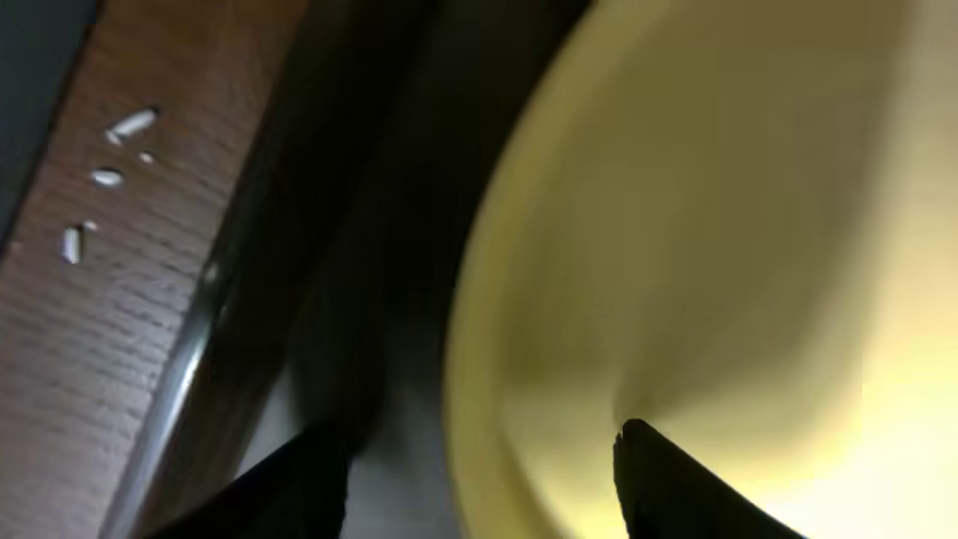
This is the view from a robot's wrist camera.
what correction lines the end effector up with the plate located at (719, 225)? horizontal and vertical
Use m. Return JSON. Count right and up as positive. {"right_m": 0.048, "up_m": 0.038}
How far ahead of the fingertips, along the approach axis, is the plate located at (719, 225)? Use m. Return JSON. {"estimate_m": 0.020}
